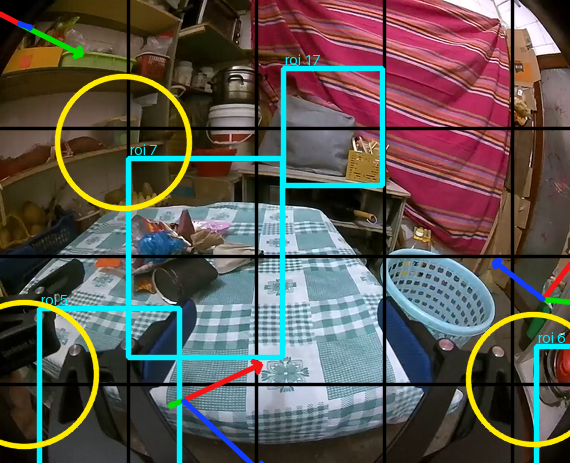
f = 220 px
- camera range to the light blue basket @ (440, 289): 40.6 centimetres
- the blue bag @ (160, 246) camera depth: 24.4 centimetres
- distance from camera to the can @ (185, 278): 26.4 centimetres
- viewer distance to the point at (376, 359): 20.5 centimetres
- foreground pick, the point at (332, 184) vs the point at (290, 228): the point at (290, 228)
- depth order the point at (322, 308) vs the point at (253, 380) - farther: the point at (322, 308)
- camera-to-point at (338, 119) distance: 86.7 centimetres
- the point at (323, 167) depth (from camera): 96.4 centimetres
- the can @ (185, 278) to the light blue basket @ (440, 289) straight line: 51.5 centimetres
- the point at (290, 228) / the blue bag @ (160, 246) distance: 34.2 centimetres
